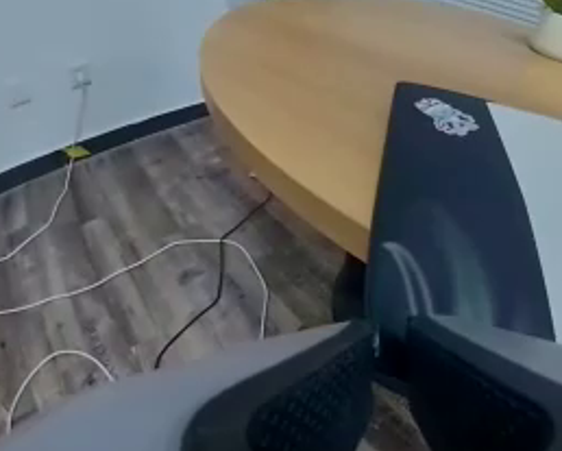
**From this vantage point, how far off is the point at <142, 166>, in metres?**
approx. 1.47 metres

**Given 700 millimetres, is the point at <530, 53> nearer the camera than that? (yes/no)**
yes

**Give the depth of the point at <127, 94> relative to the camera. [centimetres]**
approx. 141 centimetres

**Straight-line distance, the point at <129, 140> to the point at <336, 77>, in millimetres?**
approx. 1551 millimetres

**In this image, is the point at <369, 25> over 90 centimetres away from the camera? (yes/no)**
no

